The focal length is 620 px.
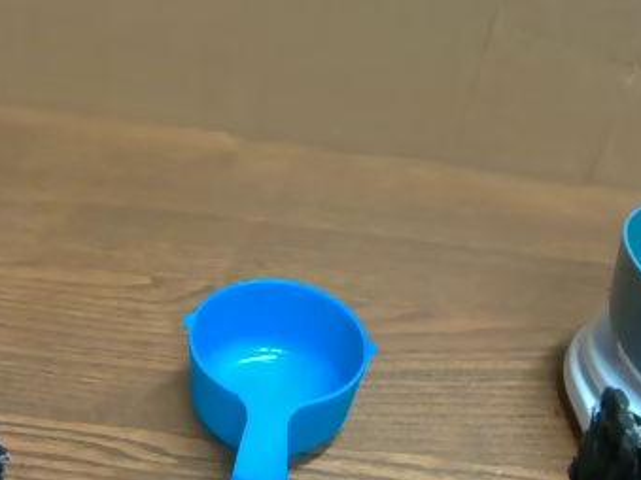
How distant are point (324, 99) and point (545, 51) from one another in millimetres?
214

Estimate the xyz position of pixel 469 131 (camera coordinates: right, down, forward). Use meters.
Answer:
(0.150, -0.110, 0.621)

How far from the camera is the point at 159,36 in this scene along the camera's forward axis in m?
0.566

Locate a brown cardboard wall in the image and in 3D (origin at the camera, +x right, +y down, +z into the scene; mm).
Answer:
[259, 8], at (-56, -213, 555)

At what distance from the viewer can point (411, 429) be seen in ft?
1.065

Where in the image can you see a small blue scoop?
[269, 388]

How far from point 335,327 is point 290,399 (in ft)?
0.146

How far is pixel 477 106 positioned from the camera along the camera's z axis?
608mm

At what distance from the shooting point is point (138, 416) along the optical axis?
303 millimetres

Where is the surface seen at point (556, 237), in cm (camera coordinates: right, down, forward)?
(20.1, -0.3, 53.0)

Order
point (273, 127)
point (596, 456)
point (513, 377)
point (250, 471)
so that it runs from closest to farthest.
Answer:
1. point (596, 456)
2. point (250, 471)
3. point (513, 377)
4. point (273, 127)

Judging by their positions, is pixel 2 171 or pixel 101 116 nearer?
pixel 2 171

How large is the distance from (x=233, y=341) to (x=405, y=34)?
0.364 m

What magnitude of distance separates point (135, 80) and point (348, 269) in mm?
304

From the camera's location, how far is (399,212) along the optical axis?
0.523 meters

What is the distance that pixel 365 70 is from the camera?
0.588 meters

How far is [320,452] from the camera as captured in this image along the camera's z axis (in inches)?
11.94

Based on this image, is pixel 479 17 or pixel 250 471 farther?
pixel 479 17

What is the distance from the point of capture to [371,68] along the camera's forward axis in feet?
1.924
